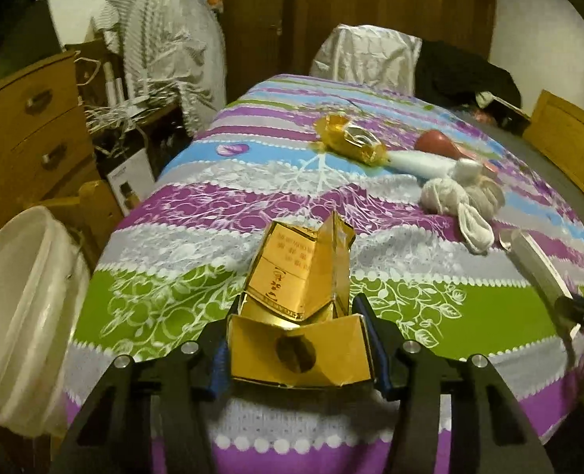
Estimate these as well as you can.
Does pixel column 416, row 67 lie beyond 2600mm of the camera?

nope

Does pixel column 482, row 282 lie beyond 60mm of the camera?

yep

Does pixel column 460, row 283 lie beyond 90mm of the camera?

yep

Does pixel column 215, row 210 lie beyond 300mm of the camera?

nope

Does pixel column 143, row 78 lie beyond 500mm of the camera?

yep

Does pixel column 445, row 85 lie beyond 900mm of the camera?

yep

